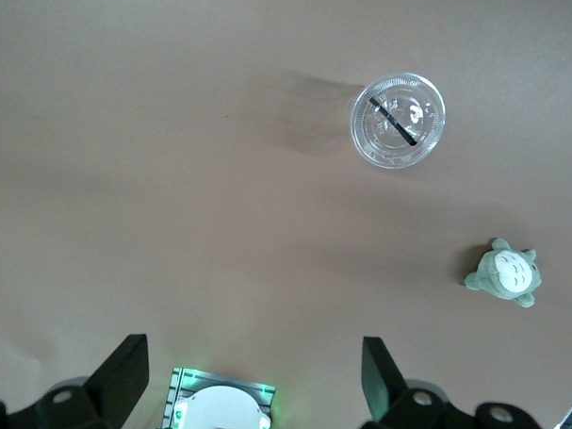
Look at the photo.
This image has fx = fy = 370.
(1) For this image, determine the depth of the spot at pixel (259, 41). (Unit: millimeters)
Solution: The spot at pixel (259, 41) sits about 475 mm away.
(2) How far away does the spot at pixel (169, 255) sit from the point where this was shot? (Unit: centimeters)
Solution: Roughly 58.7 cm from the viewpoint.
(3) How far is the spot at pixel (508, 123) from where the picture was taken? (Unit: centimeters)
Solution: Its depth is about 51.8 cm.
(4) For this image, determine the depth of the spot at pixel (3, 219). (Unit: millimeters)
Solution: It's about 560 mm away.
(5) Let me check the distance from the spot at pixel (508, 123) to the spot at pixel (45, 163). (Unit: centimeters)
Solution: I'd say 67.4 cm.
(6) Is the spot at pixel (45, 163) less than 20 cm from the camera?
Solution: No.
